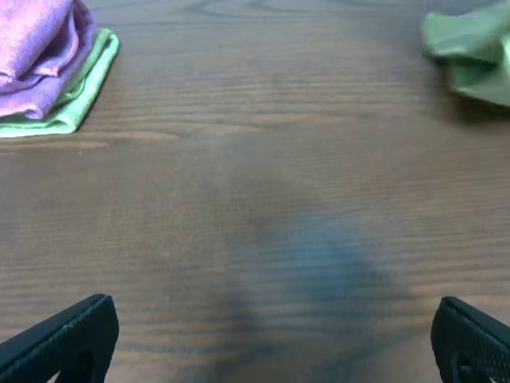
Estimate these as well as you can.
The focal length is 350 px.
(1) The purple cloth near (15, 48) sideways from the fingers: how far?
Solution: 197 millimeters left
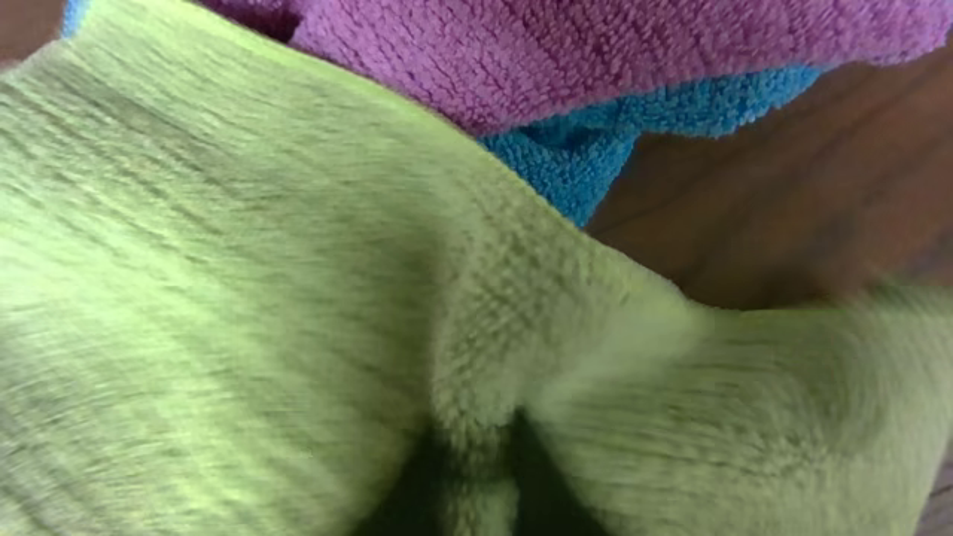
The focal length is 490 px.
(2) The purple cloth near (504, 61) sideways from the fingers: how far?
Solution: 7 millimeters right
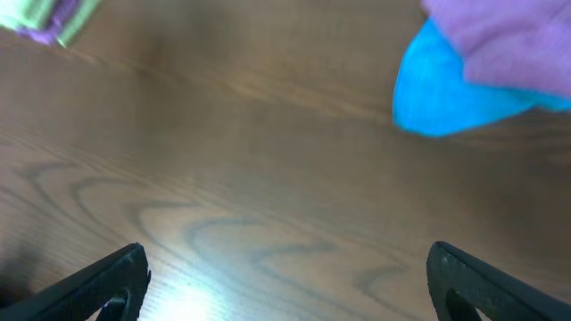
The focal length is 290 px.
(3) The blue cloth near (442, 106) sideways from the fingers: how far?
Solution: 219 millimeters right
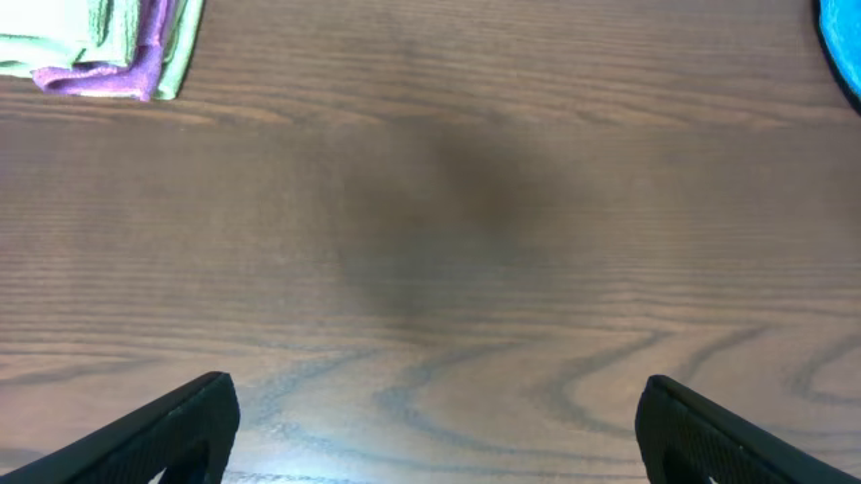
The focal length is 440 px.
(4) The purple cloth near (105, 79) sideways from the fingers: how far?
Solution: 239 millimeters left
